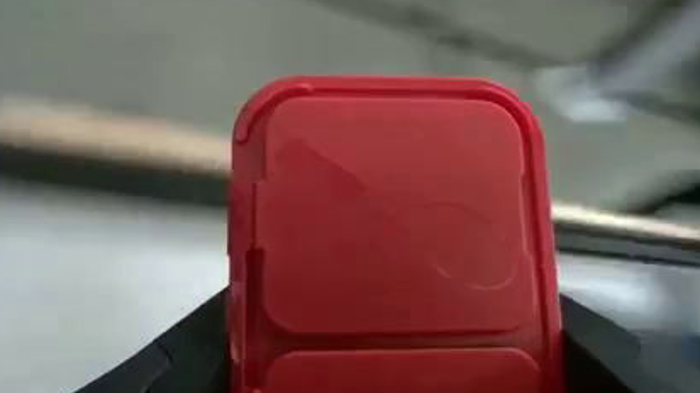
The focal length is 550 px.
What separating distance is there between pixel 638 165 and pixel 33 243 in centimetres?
239.0

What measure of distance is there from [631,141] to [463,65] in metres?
0.87

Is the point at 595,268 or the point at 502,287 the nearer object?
the point at 502,287

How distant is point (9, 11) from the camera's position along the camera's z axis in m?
1.19

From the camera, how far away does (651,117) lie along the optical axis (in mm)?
2500

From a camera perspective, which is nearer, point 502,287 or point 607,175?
point 502,287

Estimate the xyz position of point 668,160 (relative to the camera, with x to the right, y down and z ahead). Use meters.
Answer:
(1.357, -0.154, 2.374)

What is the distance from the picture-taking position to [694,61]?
10.155 ft

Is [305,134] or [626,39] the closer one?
[305,134]

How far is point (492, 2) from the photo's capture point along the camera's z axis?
7.403ft

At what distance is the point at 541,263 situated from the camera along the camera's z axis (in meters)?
0.08

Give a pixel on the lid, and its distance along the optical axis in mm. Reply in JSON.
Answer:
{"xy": [244, 390], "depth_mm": 68}

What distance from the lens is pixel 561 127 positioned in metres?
2.08

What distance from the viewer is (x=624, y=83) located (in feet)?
7.51

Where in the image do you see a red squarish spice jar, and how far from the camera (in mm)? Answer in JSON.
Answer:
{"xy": [392, 238], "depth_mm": 75}

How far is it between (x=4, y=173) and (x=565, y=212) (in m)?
0.34

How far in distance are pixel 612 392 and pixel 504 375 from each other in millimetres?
13

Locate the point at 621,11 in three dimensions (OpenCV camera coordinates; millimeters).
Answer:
(1409, -964, 2904)

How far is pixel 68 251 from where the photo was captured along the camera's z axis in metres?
0.23
